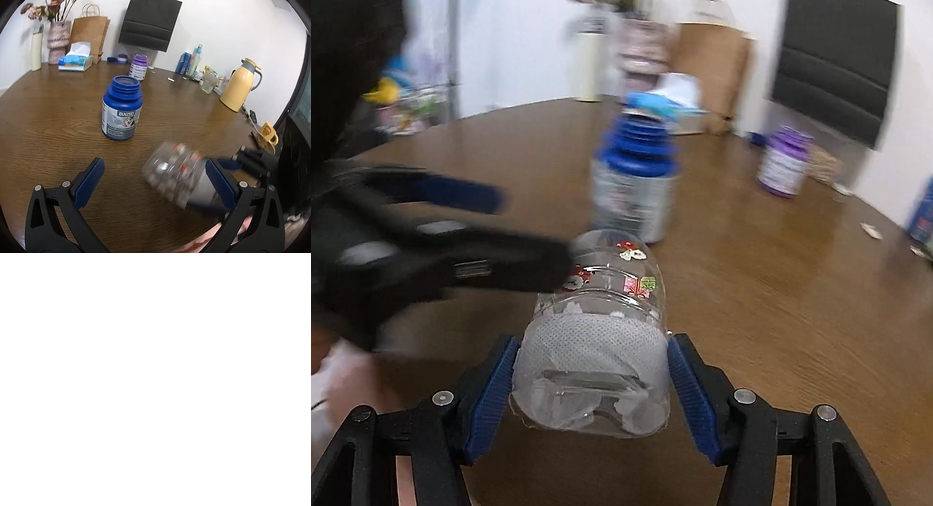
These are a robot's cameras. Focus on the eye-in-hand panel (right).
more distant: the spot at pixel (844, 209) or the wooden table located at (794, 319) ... spot at pixel (844, 209)
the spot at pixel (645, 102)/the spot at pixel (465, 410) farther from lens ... spot at pixel (645, 102)
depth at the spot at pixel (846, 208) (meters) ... 0.446
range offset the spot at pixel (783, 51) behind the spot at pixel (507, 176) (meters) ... 0.111
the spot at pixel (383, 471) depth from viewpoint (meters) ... 0.039
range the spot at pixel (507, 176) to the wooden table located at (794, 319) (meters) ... 0.327
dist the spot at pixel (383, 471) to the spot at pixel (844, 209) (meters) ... 0.630
